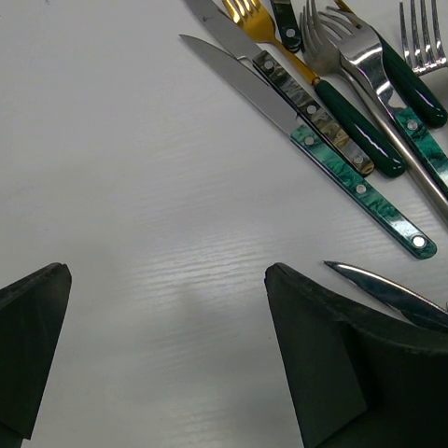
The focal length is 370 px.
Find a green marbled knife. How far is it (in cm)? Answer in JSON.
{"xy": [236, 74], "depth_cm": 26.7}
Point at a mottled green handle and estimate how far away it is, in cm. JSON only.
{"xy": [411, 237], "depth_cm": 22.1}
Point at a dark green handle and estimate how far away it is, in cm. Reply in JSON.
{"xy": [358, 128], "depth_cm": 23.5}
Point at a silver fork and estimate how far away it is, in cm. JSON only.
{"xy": [429, 63], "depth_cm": 23.4}
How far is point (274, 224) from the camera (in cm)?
24.6
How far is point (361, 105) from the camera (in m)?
0.24
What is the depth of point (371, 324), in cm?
8.2
